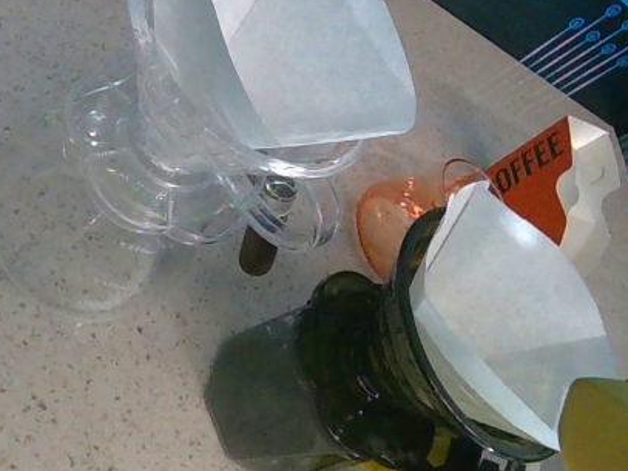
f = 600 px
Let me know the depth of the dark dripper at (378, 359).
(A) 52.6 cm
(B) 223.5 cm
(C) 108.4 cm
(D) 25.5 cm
D
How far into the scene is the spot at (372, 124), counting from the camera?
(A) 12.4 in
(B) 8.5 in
B
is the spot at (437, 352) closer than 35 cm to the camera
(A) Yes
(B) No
A
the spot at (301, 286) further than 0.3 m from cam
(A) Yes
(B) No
A
